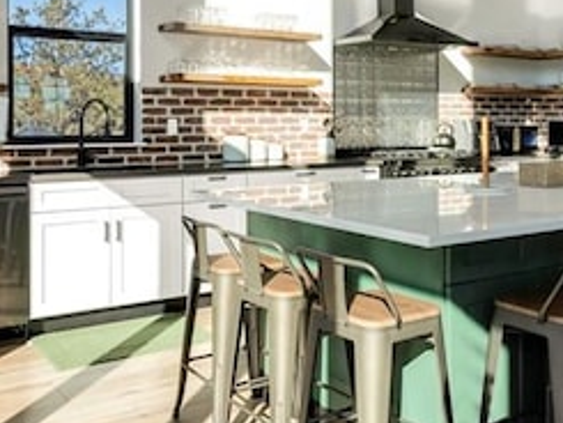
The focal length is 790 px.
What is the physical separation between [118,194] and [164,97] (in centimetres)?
98

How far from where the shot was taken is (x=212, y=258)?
3.11m

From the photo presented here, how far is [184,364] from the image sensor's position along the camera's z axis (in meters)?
3.28

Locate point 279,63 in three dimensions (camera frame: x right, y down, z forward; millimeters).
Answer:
(-16, -1129, 5905)

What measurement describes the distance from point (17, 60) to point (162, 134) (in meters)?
1.05

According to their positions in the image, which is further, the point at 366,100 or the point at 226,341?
the point at 366,100

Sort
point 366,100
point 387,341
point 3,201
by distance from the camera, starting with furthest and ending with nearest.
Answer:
point 366,100, point 3,201, point 387,341

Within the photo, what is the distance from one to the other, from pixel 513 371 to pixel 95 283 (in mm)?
2740

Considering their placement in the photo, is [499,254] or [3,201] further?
[3,201]

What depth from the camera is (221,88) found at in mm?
5640

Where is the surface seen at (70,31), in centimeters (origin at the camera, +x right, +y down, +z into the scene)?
(-140, -120, 517)

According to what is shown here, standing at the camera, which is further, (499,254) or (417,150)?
(417,150)

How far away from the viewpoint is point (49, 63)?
16.8ft

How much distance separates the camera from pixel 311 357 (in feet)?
8.19

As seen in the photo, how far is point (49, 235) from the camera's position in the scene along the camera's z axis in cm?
453

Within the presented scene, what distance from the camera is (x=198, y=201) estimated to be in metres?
5.09

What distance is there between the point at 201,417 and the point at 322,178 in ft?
8.15

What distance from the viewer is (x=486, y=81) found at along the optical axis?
23.1ft

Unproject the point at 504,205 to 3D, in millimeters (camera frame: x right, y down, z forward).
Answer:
(775, -24, 2736)

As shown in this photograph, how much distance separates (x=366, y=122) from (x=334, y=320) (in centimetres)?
418

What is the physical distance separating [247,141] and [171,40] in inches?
35.2

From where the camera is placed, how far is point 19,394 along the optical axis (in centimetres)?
366

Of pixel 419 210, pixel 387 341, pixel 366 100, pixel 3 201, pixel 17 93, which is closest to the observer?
pixel 387 341
